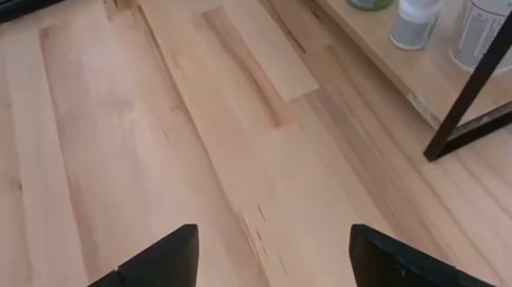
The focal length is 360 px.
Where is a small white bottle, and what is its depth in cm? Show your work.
Pixel: (411, 28)
Edges: (399, 0), (437, 14)
Span in the image = √((437 − 399)² + (14 − 0)²) = 40 px
True span ≈ 3.3 cm
Distance = focal length × true span ÷ span in the image = 360 × 3.3 ÷ 40 = 29.7 cm
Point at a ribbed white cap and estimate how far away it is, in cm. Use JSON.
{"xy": [426, 0], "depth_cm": 28.6}
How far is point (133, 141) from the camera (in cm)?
37.0
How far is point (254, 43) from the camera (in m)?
0.415
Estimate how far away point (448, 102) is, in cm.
29.7
